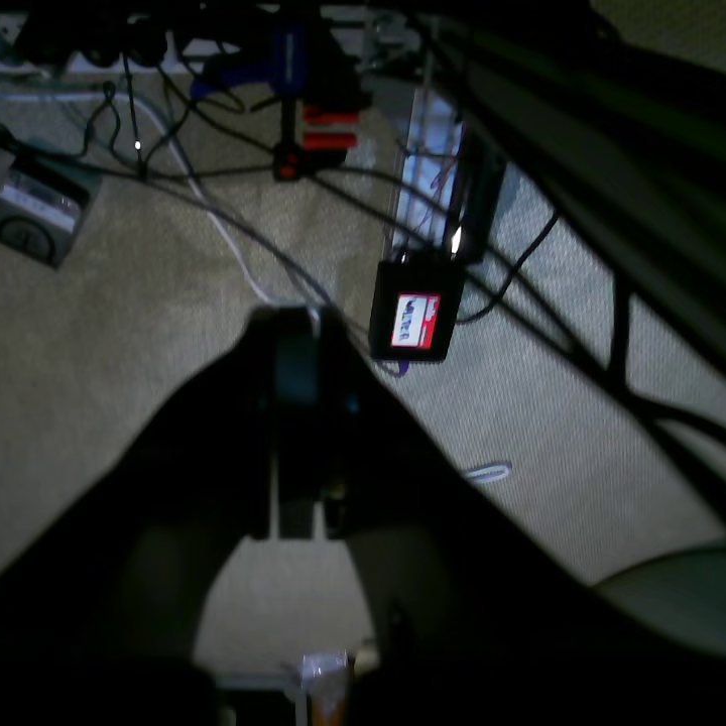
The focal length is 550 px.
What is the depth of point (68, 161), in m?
0.632
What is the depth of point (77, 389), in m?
0.837
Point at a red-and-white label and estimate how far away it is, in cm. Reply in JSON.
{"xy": [416, 306], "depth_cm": 63.4}
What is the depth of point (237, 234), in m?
0.681
